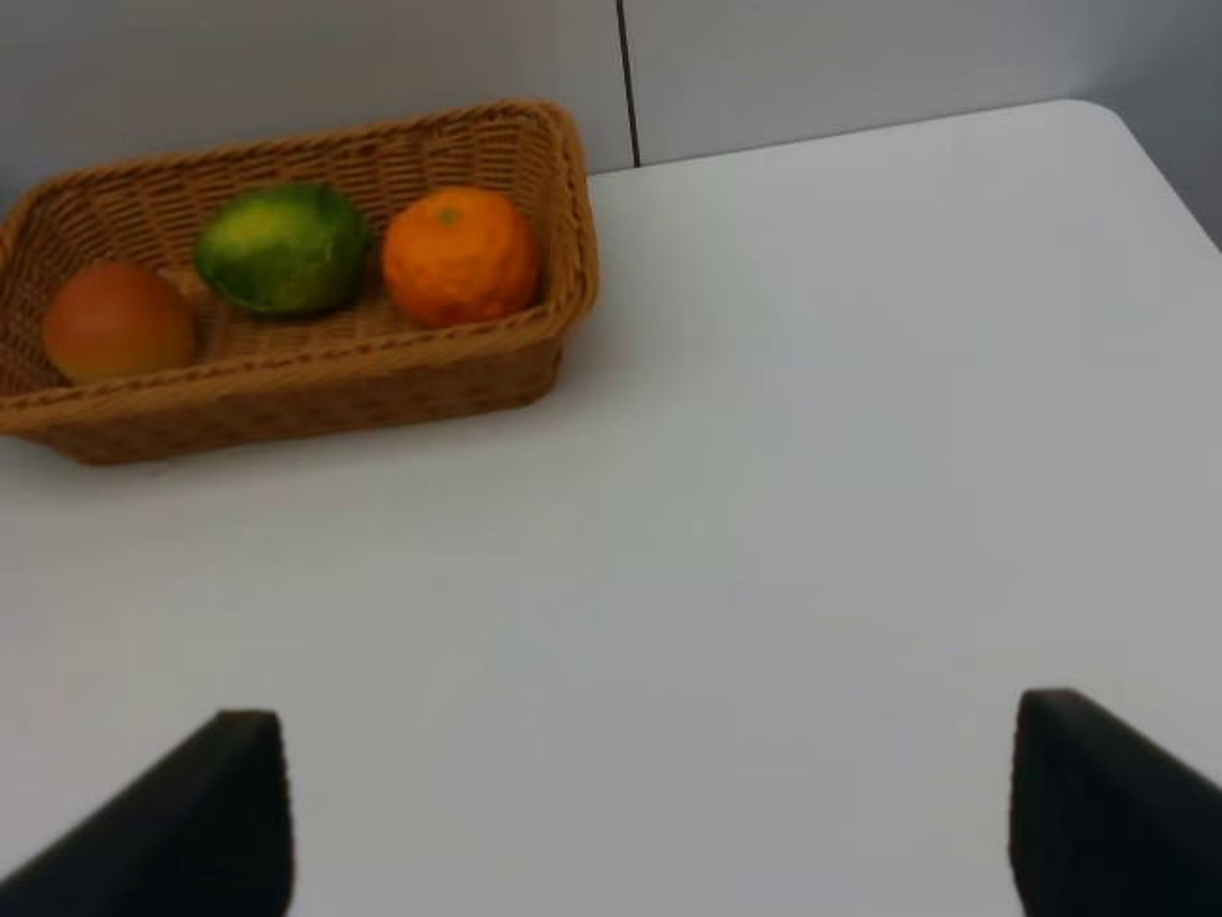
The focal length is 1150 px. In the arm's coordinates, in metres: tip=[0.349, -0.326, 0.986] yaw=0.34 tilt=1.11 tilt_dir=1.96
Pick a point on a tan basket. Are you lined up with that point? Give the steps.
Tan basket: at (287, 392)
Going straight down, the gripper lands: below the image
Gap right in the image: about -0.170 m
Gap up in the image: about 0.306 m
Image right, in the arm's axes = (cos(yaw), sin(yaw)) = (cos(0.34), sin(0.34)) = (0.943, 0.333)
Image up, in the arm's axes = (-sin(yaw), cos(yaw)) = (-0.333, 0.943)
Move = gap right * image right + gap up * image up = -0.170 * (0.943, 0.333) + 0.306 * (-0.333, 0.943) = (-0.262, 0.232) m
Goal = tip + move = (0.349, -0.326) + (-0.262, 0.232) = (0.087, -0.094) m
Distance to move = sqrt((-0.262)^2 + 0.232^2) = 0.350 m
Lined up (within 0.02 m)? 0.350 >= 0.02, so no
